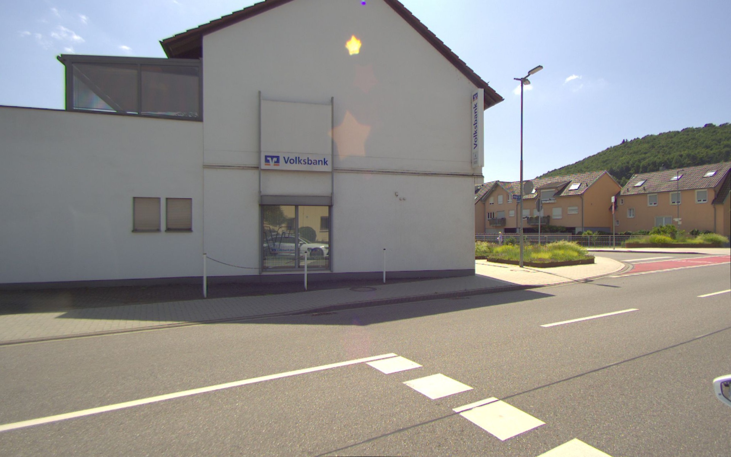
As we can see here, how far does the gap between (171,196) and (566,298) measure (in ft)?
34.9

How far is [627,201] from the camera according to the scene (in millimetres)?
51562

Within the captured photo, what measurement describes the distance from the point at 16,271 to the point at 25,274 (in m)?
0.20

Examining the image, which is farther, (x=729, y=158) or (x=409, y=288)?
(x=729, y=158)

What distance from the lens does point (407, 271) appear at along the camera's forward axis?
12271 mm

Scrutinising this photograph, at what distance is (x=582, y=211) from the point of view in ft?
173

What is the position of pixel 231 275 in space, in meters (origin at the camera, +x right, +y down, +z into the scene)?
(-4.00, 1.24, 10.96)

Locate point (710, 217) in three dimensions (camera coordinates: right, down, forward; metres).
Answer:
(39.31, -1.53, 43.09)

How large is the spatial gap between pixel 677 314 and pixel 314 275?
8.67 metres

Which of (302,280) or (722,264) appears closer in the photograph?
(302,280)

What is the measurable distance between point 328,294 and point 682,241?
34.8m

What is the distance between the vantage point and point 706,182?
43336 millimetres

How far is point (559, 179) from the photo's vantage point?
186 feet

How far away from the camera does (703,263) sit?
54.3ft

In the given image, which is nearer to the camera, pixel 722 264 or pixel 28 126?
pixel 28 126

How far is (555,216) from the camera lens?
55590 millimetres

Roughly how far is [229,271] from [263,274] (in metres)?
0.97

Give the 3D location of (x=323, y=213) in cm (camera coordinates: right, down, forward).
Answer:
(-147, -58, 1232)

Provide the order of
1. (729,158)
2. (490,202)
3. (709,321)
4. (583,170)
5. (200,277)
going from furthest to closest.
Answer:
(490,202) → (583,170) → (729,158) → (200,277) → (709,321)

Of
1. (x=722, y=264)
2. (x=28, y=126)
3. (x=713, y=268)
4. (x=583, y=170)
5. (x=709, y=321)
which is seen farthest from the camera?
(x=583, y=170)

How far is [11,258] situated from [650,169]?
6562 centimetres

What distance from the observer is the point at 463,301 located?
8.48m

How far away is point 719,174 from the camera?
4382 centimetres
